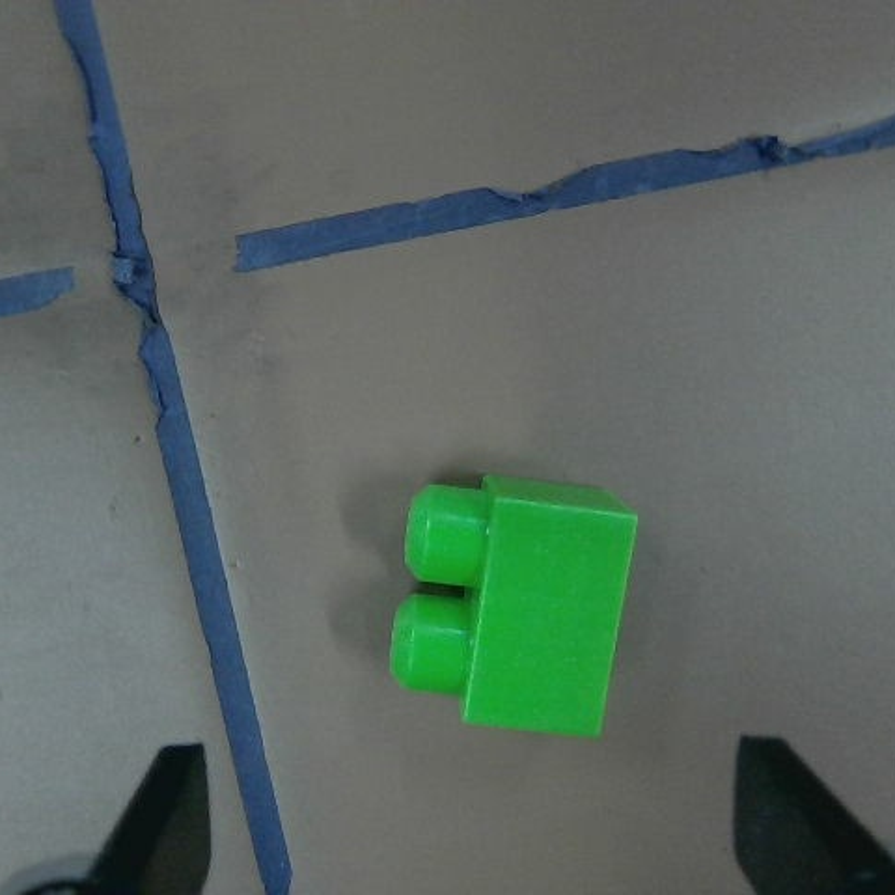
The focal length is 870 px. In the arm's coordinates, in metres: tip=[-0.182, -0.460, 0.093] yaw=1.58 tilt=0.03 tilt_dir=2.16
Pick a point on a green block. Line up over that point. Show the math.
Green block: at (534, 550)
Spot straight below the gripper: (441, 639)
Gap right in the image ~ 0.024 m
Gap up in the image ~ 0.024 m
Image right, in the arm's axes = (cos(yaw), sin(yaw)) = (cos(1.58), sin(1.58)) = (-0.009, 1.000)
Image up, in the arm's axes = (-sin(yaw), cos(yaw)) = (-1.000, -0.009)
Move = gap right * image right + gap up * image up = 0.024 * (-0.009, 1.000) + 0.024 * (-1.000, -0.009) = (-0.024, 0.024) m
Goal = tip + move = (-0.182, -0.460) + (-0.024, 0.024) = (-0.206, -0.436) m
Length of the move = sqrt((-0.024)**2 + 0.024**2) = 0.034 m
Lined up before the move (within 0.02 m)? 0.034 >= 0.02, so no
